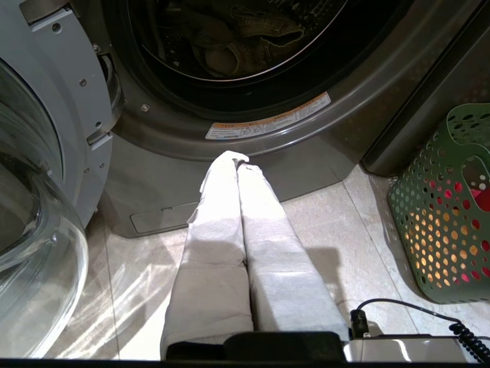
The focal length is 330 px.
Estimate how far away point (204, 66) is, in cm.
73.9
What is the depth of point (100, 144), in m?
0.41
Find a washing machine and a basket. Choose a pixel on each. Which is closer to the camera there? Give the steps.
Washing machine: pixel (43, 102), depth ~ 32.1 cm
Basket: pixel (467, 269), depth ~ 63.0 cm
Compare the depths: 32.1 < 63.0
Closer: washing machine
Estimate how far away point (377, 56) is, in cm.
55.3
